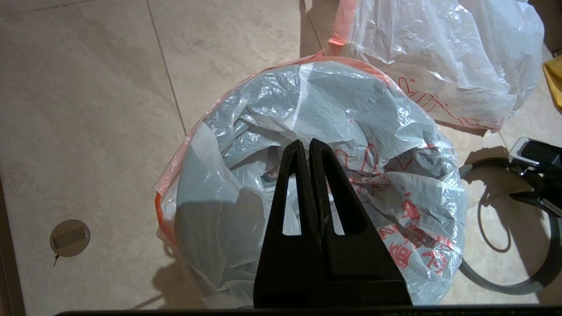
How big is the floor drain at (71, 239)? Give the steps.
Physical size ≈ 6.0 cm
Edges: (57, 225), (82, 250)
Apparent size = √((82 − 57)² + (250 − 225)²) = 35 px
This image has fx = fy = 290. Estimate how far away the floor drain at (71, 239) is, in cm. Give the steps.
Distance from the camera = focal length × physical size ÷ apparent size = 290 × 6.0 ÷ 35 = 49.7 cm
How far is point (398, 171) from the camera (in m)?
0.280
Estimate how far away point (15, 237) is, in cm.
46.3
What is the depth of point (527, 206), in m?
0.563
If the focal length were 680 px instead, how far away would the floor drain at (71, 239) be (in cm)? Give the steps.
Distance from the camera = focal length × physical size ÷ apparent size = 680 × 6.0 ÷ 35 = 116.6 cm
